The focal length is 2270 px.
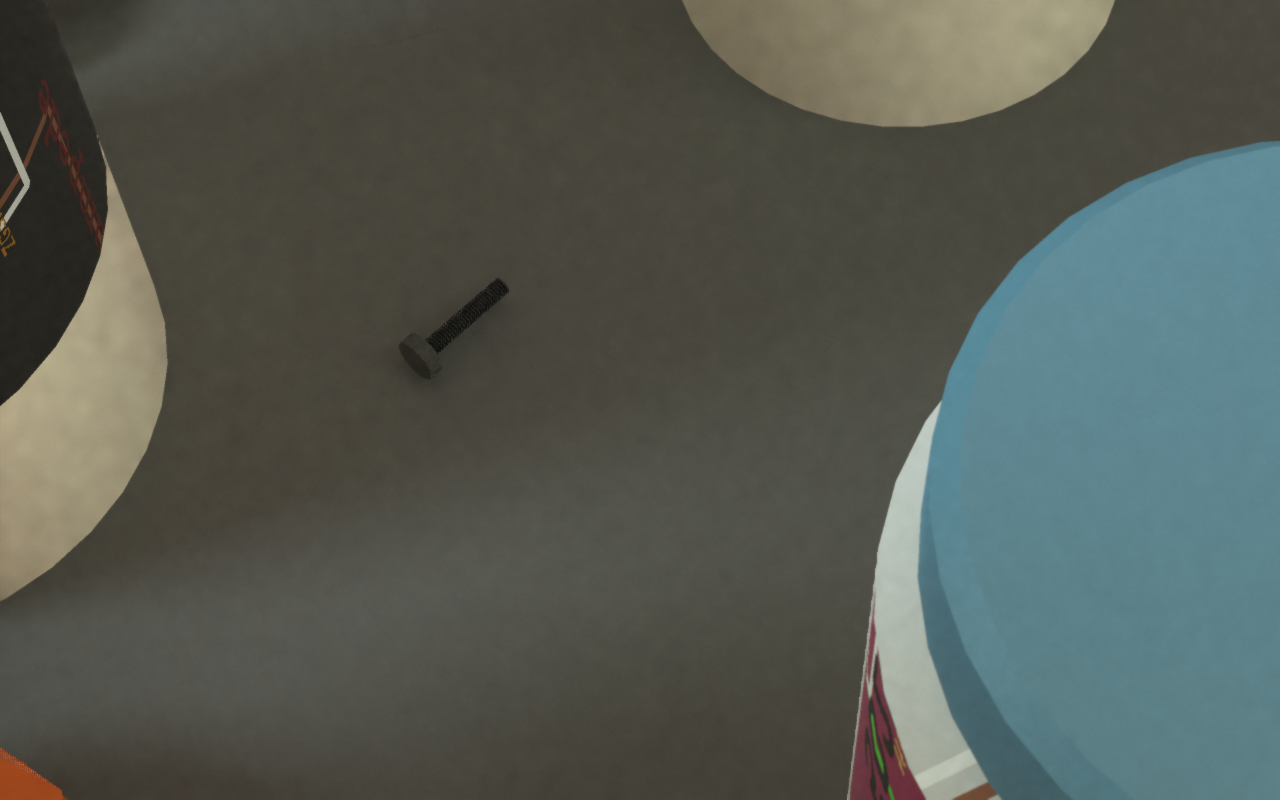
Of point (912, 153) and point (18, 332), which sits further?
point (912, 153)

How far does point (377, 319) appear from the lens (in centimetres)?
35.2

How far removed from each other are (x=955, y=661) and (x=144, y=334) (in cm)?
20.3

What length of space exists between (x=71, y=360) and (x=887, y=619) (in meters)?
0.167

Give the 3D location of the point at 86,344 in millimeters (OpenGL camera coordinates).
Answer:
(-76, 8, -312)

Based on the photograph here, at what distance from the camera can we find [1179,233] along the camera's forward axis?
0.169 meters

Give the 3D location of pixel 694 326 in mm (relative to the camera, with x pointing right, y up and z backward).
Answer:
(8, 11, -350)

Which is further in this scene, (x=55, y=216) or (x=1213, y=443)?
(x=55, y=216)

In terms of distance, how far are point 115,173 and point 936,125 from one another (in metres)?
0.133

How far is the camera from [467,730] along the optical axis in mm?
316

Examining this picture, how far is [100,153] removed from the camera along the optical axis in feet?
1.038

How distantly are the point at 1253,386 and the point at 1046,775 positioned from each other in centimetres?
3.3

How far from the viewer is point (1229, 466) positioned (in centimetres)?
15.9

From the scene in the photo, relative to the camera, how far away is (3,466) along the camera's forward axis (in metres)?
0.308

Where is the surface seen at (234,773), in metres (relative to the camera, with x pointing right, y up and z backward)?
(-0.056, -0.052, -0.314)

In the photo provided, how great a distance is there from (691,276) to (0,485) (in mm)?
110

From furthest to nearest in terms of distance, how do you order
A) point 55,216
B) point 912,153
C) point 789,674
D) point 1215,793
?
1. point 912,153
2. point 789,674
3. point 55,216
4. point 1215,793

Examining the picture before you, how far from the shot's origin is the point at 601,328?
35.0cm

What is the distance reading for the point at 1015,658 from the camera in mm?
152

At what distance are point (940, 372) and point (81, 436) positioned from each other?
0.416 ft

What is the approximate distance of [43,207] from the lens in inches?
11.39

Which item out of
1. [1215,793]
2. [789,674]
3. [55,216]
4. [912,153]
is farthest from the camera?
[912,153]
